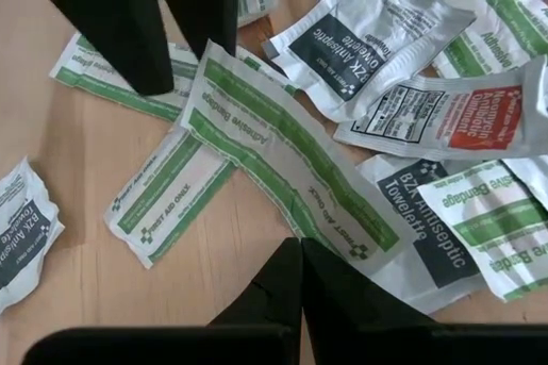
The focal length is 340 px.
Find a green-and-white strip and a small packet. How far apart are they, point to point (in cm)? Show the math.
Green-and-white strip: at (261, 131), depth: about 11.6 cm
Small packet: at (531, 254), depth: about 8.8 cm
Gap in the image plane: about 8.0 cm
Depth gap = 11.6 - 8.8 = 2.8 cm
Distance = sqrt(gap in the image plane^2 + depth gap^2) = sqrt(8.0^2 + 2.8^2) = 8.5 cm
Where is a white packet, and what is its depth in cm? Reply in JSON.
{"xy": [7, 232], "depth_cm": 14.5}
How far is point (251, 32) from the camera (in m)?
0.139
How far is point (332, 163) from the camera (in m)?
0.101
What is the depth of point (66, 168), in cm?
14.8
